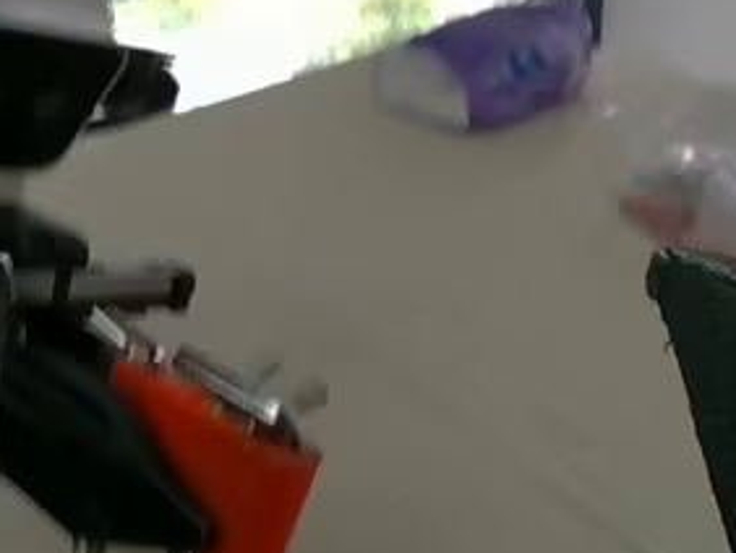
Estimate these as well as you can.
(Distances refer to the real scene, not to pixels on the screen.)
Quick check: how far is pixel (x=546, y=9) from pixel (x=439, y=142)?
~5.4 inches

What is the depth value of pixel (x=565, y=105)?
~28.7 inches

i need the depth for pixel (x=267, y=434)
~6.7 inches

How far does pixel (x=105, y=421) lie from the point of view of this shot?
~6.7 inches

Estimate how far pixel (x=267, y=434) lies from pixel (x=497, y=123) in the physical scene.
~22.1 inches

